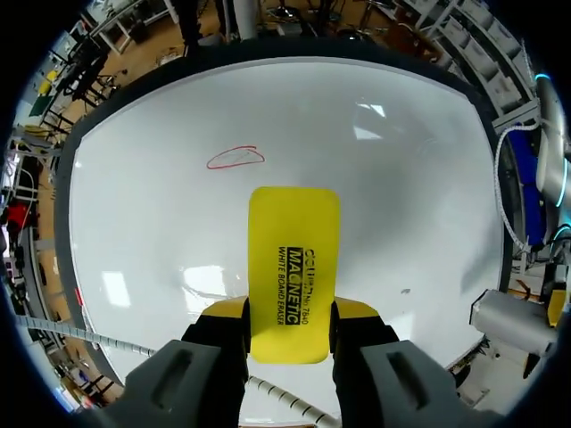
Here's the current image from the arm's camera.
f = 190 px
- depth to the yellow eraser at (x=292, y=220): 0.09 m.
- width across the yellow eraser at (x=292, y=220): 0.04 m.
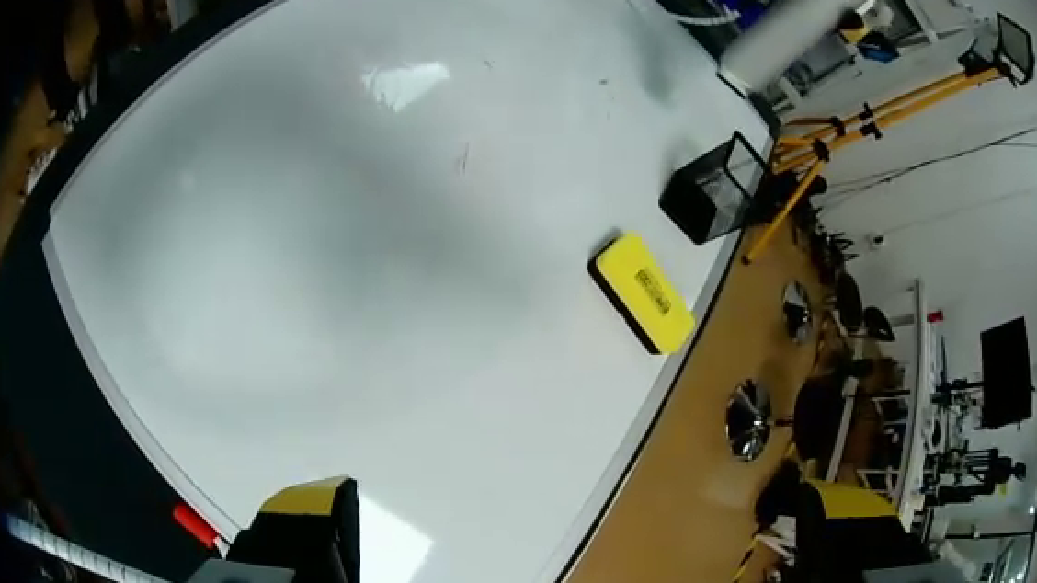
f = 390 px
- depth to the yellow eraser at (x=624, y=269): 0.33 m.
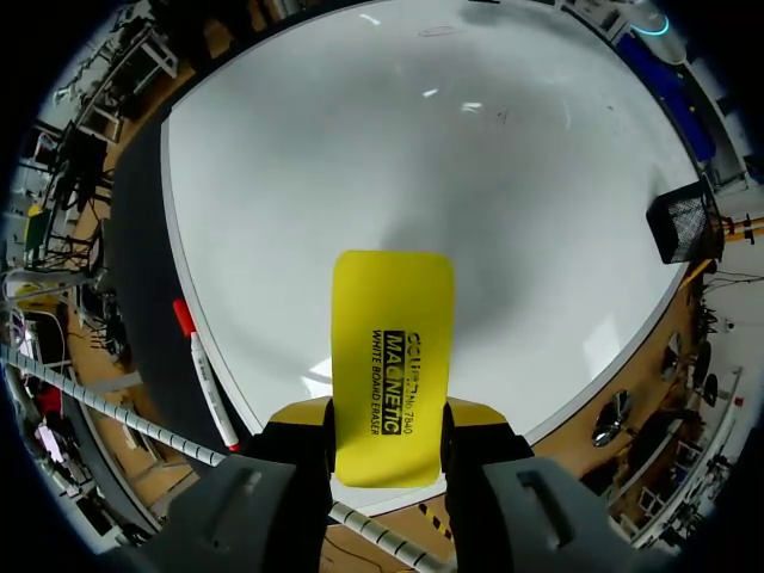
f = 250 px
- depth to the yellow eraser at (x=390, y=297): 0.09 m.
